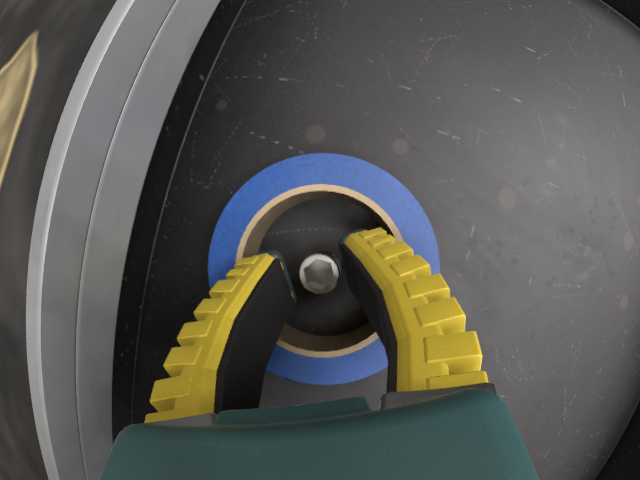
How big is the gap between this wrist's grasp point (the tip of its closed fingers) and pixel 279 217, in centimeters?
4.6

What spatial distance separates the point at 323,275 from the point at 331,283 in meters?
0.015

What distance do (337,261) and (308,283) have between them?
0.018 metres

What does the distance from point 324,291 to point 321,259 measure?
15 mm

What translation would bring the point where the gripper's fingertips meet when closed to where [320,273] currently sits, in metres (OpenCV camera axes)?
(0.002, 0.002, 0.014)

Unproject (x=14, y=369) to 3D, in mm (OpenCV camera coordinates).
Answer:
(-119, 50, 72)

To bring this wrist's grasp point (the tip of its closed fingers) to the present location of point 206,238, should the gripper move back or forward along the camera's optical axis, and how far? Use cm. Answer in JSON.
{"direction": "forward", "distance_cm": 3.6}

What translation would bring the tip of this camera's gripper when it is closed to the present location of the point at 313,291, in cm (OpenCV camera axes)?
(-0.1, 0.8, 0.1)

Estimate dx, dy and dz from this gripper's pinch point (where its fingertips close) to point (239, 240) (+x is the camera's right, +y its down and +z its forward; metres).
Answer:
(-0.037, -0.015, 0.007)

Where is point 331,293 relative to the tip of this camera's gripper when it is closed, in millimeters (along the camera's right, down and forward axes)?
(8, 14, 28)

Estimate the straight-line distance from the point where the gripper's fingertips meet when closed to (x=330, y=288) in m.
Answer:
0.009

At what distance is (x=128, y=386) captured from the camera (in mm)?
177

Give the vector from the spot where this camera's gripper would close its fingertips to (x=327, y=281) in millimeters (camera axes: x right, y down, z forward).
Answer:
(5, 5, 14)

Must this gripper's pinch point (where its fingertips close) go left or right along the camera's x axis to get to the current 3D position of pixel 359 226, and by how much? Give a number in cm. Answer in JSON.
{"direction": "right", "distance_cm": 2.3}

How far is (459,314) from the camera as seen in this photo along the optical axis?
0.072 meters

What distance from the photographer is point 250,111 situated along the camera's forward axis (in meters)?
0.172

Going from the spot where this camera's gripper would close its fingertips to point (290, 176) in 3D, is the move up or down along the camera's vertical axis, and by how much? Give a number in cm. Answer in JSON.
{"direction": "up", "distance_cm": 4.5}

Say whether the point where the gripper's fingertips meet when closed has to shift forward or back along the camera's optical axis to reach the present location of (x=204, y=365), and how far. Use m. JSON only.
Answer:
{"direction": "back", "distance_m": 0.061}

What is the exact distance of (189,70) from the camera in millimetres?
155

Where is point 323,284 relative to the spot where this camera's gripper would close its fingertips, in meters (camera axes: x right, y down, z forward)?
(0.003, 0.007, 0.014)
